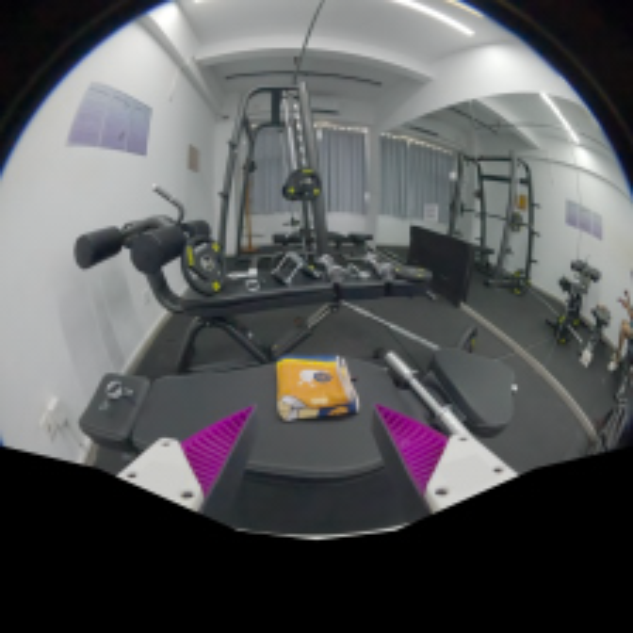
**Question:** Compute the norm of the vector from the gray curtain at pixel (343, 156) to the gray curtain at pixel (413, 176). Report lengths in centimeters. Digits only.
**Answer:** 165.1

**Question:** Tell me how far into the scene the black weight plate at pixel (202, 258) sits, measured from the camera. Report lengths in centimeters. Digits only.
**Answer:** 94.4

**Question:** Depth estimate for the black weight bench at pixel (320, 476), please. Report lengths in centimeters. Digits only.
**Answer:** 38.9

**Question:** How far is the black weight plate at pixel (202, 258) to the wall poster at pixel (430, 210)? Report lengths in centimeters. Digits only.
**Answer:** 284.8

